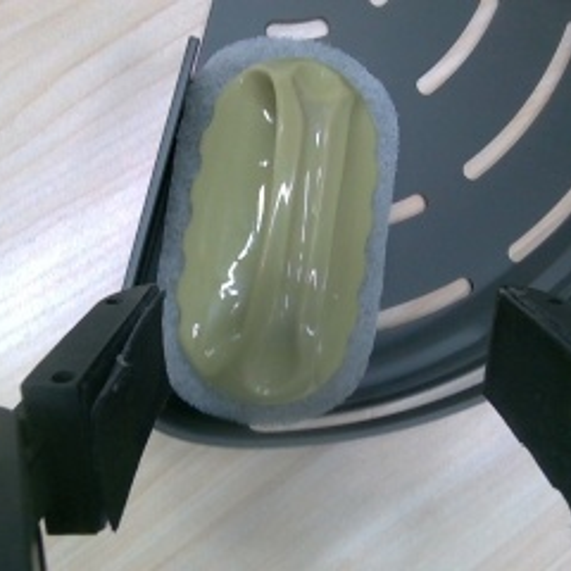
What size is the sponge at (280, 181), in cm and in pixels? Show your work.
Physical size ≈ 13.5 cm
Opposite edges: (253, 424), (297, 41)
Size in the image = √((297 − 253)² + (424 − 41)²) = 386 px
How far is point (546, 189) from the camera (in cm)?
22.4
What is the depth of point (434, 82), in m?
0.215
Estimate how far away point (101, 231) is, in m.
0.195
